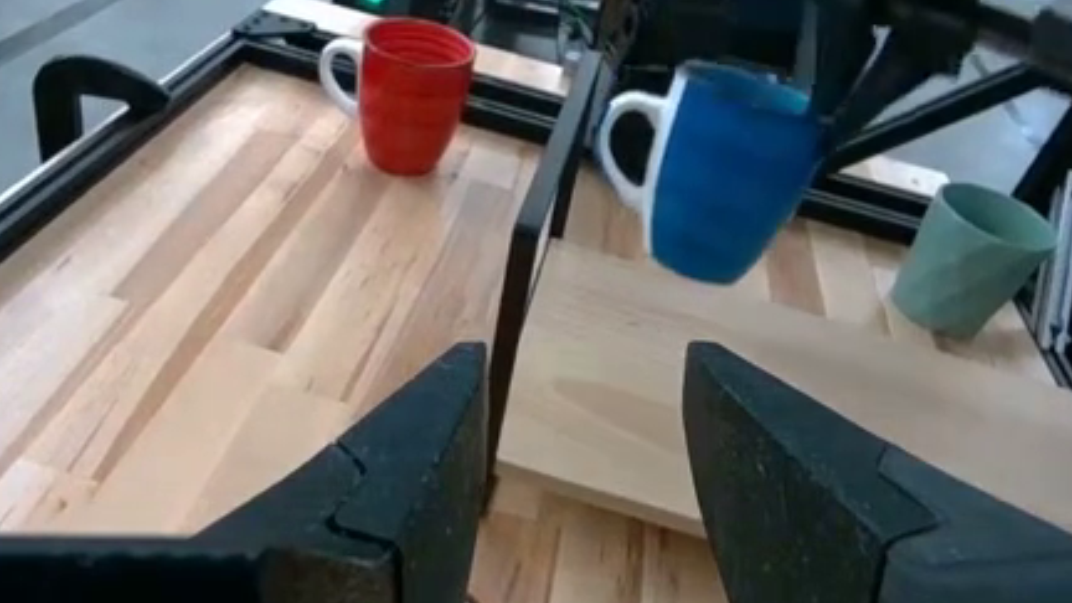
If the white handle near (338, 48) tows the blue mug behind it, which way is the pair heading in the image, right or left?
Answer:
left
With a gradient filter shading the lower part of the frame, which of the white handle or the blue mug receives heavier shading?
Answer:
the blue mug
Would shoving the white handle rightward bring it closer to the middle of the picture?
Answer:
yes
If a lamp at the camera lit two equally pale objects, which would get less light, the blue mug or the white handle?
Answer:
the white handle
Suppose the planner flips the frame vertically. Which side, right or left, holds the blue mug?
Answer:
right
